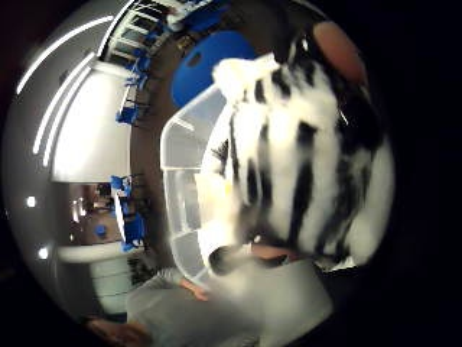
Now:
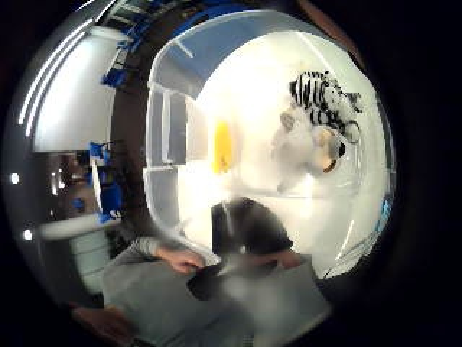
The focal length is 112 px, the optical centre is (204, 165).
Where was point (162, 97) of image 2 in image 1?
[174, 177]
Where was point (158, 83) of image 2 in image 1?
[168, 165]
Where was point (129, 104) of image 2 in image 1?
[145, 140]
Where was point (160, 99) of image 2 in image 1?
[173, 178]
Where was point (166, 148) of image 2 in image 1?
[184, 218]
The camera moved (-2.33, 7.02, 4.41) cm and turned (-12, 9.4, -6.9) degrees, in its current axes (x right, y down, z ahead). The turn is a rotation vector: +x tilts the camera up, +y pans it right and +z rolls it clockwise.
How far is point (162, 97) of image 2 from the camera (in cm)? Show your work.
Match in image 1: (174, 177)
Lens distortion: too large to triangulate
Depth by eye ≈ 13.9 cm
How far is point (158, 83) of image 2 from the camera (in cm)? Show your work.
Match in image 1: (168, 165)
Lens distortion: too large to triangulate
Depth by eye ≈ 12.9 cm
